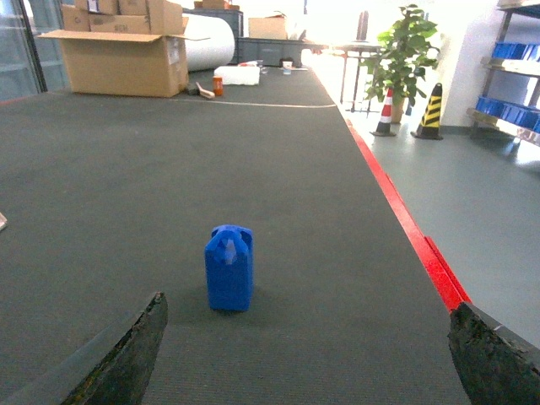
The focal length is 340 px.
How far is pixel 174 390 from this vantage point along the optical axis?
28.8cm

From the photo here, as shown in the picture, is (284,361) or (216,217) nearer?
(284,361)

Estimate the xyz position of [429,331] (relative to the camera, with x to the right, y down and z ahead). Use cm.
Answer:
(16.5, 13.2, 36.0)

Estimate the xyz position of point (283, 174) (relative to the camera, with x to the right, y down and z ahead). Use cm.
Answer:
(1.4, -7.9, 76.3)

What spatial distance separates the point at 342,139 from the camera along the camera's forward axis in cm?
101.1

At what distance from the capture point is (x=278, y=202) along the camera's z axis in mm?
631

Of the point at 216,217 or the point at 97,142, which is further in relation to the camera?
the point at 97,142

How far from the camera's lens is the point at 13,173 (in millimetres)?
697

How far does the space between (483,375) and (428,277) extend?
0.40 meters

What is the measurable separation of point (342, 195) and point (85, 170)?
55.5cm

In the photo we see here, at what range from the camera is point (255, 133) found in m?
1.03

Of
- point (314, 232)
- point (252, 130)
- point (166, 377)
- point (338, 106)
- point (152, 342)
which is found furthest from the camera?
point (338, 106)

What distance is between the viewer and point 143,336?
0.274ft

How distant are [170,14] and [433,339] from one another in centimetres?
153.9

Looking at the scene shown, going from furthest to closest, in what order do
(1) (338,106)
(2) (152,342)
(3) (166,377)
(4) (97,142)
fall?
(1) (338,106)
(4) (97,142)
(3) (166,377)
(2) (152,342)

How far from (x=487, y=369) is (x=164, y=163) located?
79.0cm

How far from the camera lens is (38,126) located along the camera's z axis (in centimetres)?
102.2

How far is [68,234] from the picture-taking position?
50.5 centimetres

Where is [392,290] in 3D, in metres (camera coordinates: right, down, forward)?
(0.144, 0.102, 0.417)

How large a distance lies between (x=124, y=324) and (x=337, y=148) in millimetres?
905

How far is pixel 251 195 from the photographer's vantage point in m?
0.65

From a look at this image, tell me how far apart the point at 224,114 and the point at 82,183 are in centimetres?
66.6

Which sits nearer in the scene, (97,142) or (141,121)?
(97,142)
